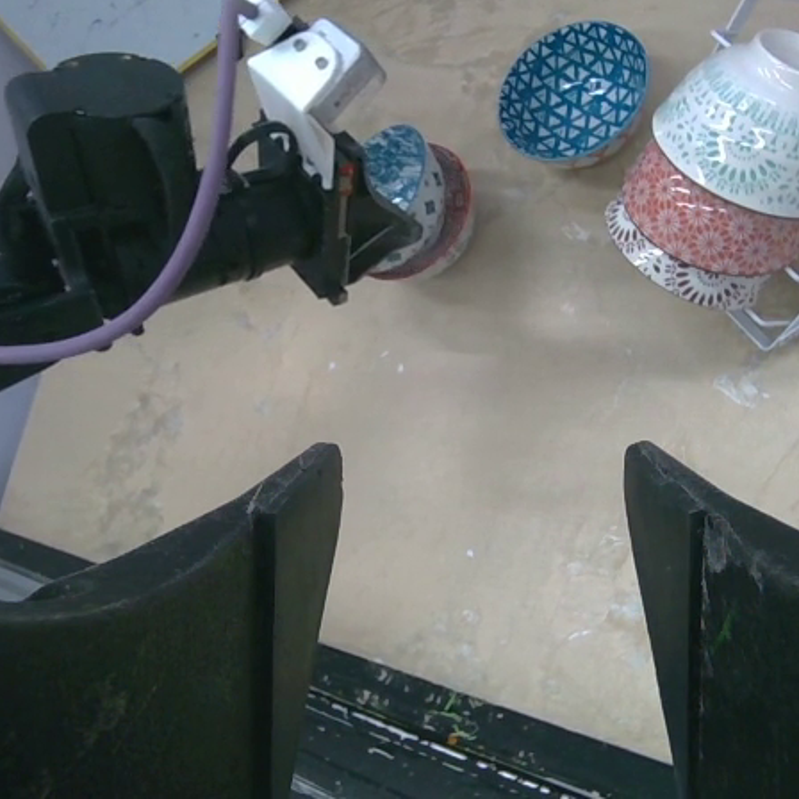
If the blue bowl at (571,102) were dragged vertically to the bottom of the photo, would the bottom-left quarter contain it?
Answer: no
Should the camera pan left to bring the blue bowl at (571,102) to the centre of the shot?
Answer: no
